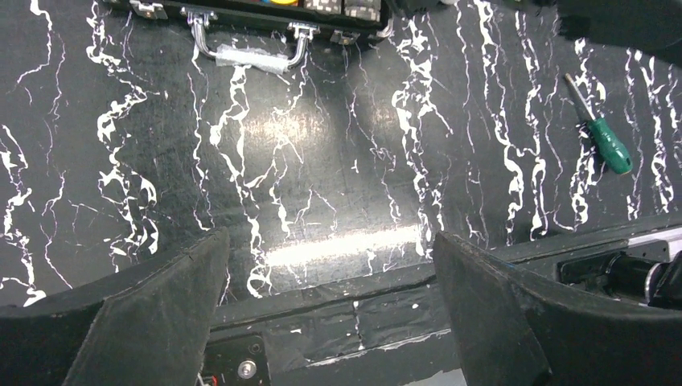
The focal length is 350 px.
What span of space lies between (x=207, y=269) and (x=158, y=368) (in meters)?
0.040

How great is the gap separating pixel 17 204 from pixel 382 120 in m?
0.387

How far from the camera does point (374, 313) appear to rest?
1.395ft

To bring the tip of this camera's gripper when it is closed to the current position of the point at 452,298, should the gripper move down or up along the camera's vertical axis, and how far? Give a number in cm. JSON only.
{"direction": "down", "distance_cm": 2.0}

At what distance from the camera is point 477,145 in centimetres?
44.8

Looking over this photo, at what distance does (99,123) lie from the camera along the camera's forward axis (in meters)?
0.346

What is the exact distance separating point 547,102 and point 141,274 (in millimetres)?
532

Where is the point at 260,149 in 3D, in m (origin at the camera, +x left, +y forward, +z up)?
(0.082, 0.384, 0.051)

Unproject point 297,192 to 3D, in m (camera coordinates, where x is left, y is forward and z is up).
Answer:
(0.043, 0.396, 0.004)

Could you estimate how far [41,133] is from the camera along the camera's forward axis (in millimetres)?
335

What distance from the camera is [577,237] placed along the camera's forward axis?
491 mm

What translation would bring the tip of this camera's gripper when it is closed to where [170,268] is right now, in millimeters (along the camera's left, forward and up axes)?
(45, -50, -3)

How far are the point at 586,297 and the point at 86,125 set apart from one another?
41.5 centimetres

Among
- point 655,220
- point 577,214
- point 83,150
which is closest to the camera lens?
point 83,150

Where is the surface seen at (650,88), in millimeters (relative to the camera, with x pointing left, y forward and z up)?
(-472, 514, 161)

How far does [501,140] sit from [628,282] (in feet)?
0.842

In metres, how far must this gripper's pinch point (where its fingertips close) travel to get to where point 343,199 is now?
0.260

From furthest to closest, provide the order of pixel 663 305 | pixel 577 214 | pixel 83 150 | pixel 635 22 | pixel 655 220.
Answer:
1. pixel 655 220
2. pixel 577 214
3. pixel 663 305
4. pixel 83 150
5. pixel 635 22

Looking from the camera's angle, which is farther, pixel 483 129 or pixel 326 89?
pixel 483 129

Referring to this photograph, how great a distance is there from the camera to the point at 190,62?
1.196 ft

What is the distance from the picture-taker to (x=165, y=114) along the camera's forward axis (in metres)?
0.360

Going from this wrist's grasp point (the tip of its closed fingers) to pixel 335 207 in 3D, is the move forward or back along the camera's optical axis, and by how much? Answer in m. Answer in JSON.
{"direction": "forward", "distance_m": 0.257}

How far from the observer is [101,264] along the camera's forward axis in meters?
0.351

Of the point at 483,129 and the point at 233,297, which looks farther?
the point at 483,129

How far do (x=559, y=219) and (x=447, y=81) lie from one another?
0.822ft

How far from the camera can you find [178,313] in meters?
0.104

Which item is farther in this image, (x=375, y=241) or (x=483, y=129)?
(x=483, y=129)
